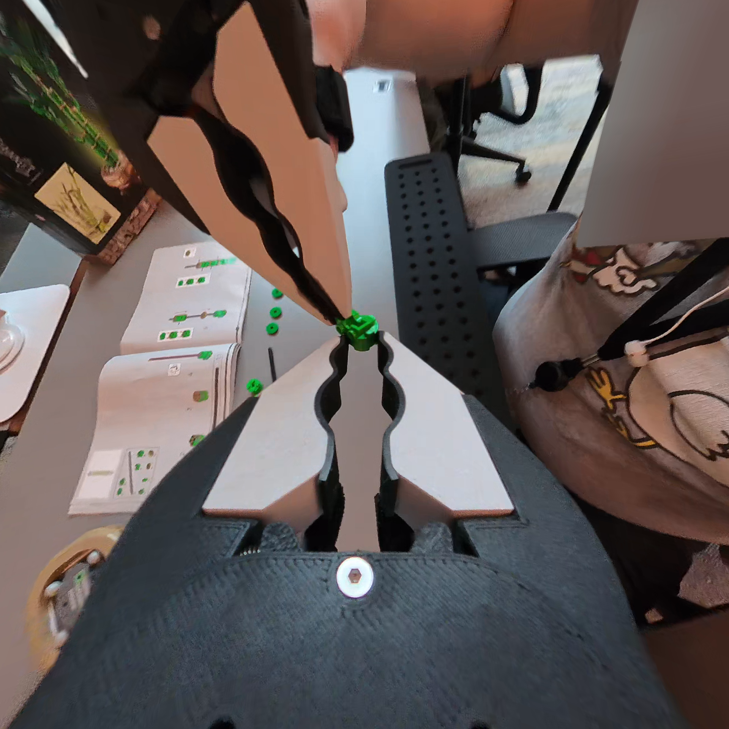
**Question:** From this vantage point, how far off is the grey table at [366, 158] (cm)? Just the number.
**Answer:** 50.9

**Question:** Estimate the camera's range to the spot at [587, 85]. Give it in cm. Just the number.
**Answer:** 155.2

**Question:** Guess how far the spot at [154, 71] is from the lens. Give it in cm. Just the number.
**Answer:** 10.9

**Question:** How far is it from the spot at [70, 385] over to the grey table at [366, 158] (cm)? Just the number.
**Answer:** 55.5

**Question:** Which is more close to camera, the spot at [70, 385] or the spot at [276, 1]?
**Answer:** spot at [276, 1]

